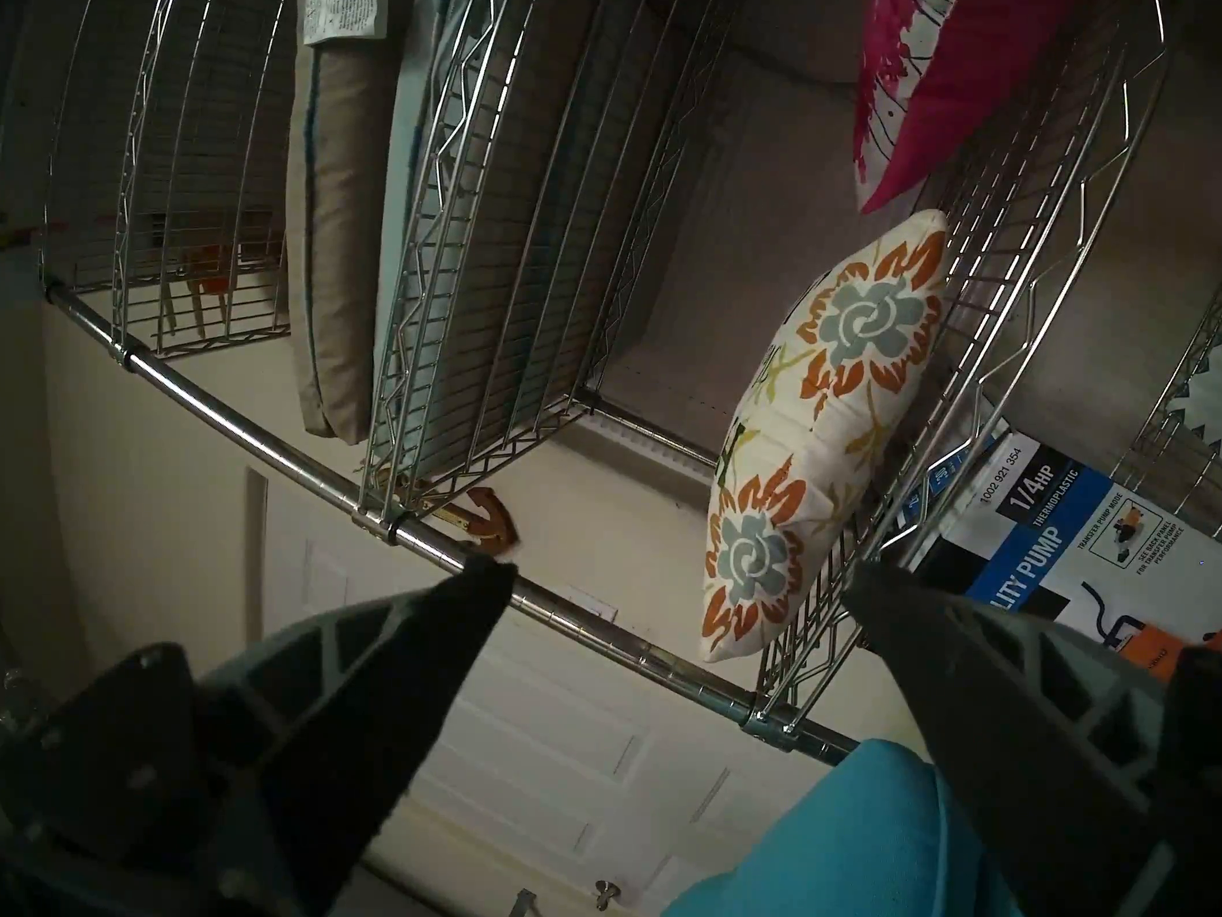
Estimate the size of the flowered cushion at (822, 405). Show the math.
Real size ~ 31.1 cm
Edges: (701, 647), (920, 212)
Size in the image = sqrt((920 - 701)**2 + (647 - 212)**2) = 487 px
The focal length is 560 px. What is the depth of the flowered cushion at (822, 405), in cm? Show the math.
Depth = focal length * real size / size in the image = 560 * 31.1 / 487 = 35.8 cm
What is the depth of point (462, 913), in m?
1.50
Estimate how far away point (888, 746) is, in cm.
28.3
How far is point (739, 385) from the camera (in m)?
0.95
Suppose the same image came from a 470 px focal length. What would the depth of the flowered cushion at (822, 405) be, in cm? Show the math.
Depth = focal length * real size / size in the image = 470 * 31.1 / 487 = 30.0 cm
